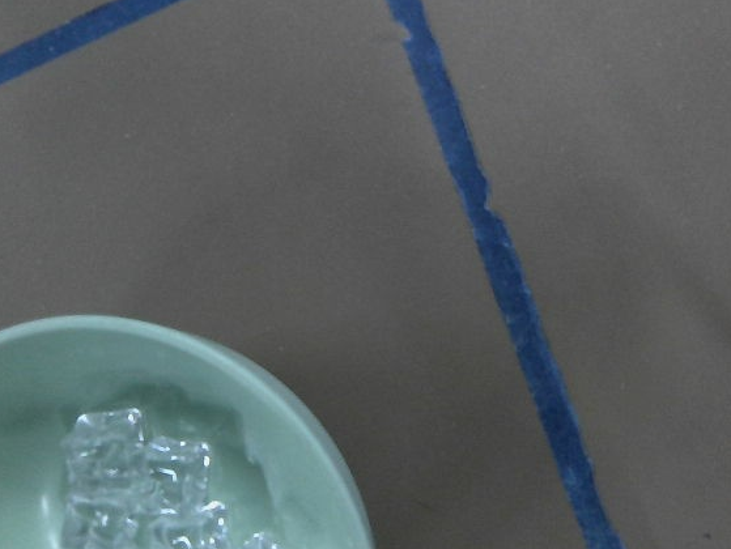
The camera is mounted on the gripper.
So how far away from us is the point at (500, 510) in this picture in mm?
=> About 177 millimeters
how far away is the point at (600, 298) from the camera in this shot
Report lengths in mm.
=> About 172 millimeters
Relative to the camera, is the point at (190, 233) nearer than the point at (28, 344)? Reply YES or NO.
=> NO
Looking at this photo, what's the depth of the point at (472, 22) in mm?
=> About 179 millimeters
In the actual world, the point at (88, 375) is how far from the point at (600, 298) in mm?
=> About 147 millimeters
